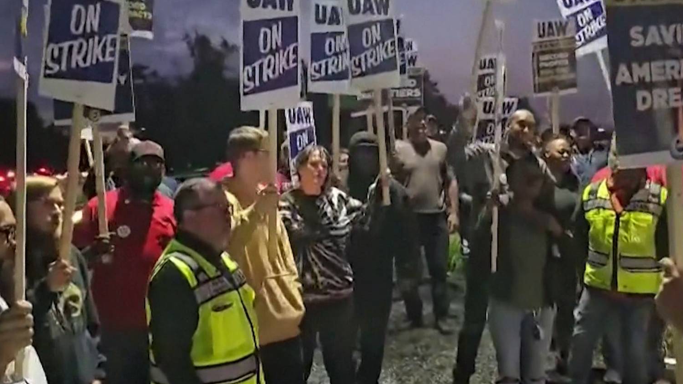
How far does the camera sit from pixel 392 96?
485 centimetres

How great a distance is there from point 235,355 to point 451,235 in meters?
2.58

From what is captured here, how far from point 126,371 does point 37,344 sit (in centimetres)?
82

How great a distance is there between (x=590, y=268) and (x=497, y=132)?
0.64 metres

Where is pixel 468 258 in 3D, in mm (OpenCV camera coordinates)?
(556, 291, 3900)

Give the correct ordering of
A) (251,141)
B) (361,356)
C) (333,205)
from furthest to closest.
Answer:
(361,356), (333,205), (251,141)

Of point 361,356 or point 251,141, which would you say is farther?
point 361,356

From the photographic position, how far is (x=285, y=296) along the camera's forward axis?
9.45 ft

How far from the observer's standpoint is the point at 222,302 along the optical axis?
2.18 metres

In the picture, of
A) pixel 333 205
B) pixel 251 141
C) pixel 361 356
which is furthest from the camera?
pixel 361 356

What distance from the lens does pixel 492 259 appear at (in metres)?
3.31

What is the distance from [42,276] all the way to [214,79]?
7.73 feet

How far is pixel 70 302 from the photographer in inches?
88.3

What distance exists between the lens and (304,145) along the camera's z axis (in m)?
3.81

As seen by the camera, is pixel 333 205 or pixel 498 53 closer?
pixel 333 205

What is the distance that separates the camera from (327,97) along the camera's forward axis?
462cm

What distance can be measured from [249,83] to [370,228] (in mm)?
1239

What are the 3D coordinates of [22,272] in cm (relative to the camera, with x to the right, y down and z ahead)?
(-59, 15, 165)

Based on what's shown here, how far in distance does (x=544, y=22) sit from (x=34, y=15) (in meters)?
2.32

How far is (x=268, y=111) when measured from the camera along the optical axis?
3.21m

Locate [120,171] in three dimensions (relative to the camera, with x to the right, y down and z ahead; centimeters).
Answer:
(-78, -7, 316)

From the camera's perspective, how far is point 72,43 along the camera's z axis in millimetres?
2081

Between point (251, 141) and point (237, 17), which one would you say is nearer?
point (251, 141)
